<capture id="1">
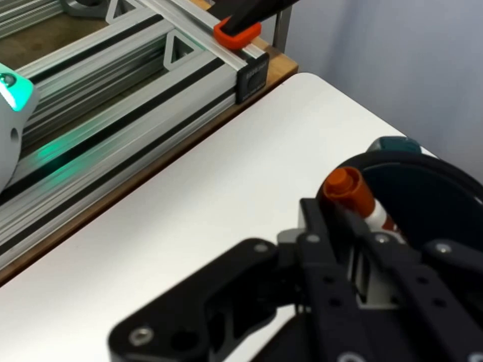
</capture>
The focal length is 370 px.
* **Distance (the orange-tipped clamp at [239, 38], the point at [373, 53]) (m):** 0.789
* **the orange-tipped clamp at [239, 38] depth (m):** 0.307
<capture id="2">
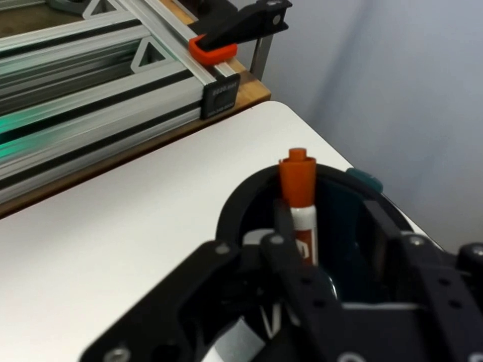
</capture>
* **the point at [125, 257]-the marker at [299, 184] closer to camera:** marker at [299, 184]
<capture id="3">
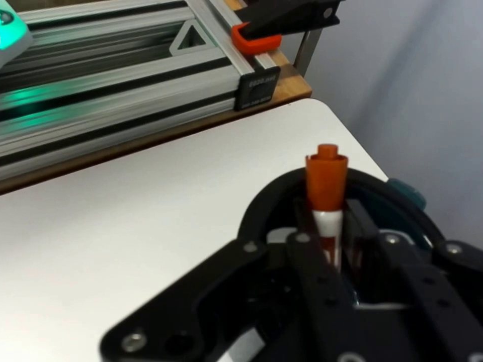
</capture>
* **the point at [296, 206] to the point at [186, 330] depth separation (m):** 0.073
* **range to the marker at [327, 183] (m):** 0.162
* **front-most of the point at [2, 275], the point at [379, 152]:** point at [2, 275]
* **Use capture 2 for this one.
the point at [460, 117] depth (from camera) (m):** 0.812
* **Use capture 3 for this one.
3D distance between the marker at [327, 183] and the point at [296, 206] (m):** 0.017
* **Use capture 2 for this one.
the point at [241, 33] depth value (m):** 0.322
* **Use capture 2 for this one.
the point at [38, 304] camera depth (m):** 0.217
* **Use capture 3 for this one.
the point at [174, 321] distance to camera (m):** 0.089
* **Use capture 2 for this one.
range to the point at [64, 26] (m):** 0.304
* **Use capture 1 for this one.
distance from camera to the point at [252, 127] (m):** 0.317
